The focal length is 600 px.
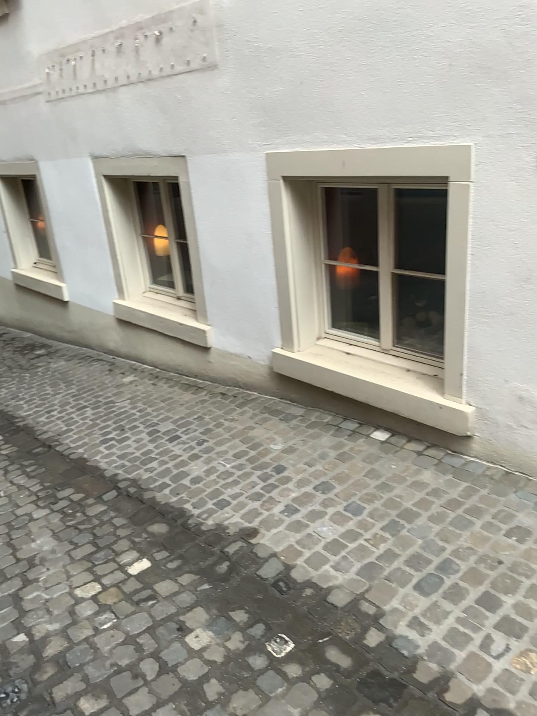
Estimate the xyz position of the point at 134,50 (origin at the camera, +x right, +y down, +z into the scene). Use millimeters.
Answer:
(-910, -2050, 4086)

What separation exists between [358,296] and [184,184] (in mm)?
1424

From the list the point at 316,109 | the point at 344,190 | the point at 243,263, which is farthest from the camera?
the point at 243,263

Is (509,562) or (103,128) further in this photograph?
(103,128)

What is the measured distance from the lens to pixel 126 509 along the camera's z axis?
2930mm

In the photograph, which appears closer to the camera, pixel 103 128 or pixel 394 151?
pixel 394 151

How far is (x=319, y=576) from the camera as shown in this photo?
2.29m

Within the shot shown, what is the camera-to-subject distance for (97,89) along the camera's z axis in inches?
181

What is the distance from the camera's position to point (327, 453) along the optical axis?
10.3 ft

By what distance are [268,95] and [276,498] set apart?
2.11 meters

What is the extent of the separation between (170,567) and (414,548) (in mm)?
980

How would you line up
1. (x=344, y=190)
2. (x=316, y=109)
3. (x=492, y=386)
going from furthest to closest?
(x=344, y=190) → (x=316, y=109) → (x=492, y=386)

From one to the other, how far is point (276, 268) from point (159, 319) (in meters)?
1.67

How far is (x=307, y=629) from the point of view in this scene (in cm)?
206

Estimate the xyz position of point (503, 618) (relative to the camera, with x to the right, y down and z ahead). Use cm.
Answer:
(79, 89, 199)

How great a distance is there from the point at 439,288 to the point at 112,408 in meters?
2.41

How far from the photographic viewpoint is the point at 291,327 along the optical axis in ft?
12.0

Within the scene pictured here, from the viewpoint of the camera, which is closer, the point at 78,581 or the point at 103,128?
the point at 78,581

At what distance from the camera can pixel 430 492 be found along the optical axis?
2.68 meters

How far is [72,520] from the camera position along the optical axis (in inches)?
114

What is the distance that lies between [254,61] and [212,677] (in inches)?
115

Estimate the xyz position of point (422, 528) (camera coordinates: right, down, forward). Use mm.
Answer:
(639, 735, 2461)

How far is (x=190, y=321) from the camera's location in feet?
15.0
